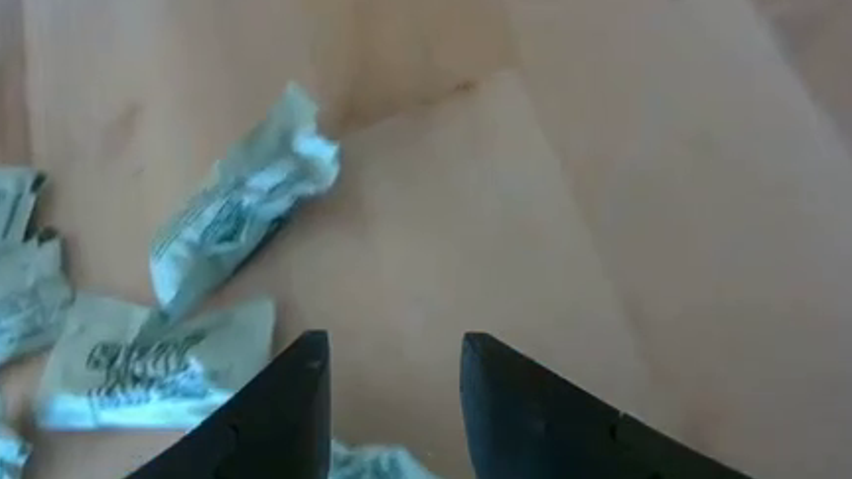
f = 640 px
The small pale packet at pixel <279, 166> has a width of 1.9cm.
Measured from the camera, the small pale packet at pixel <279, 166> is 13.9cm away.
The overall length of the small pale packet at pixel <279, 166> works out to 5.1cm.
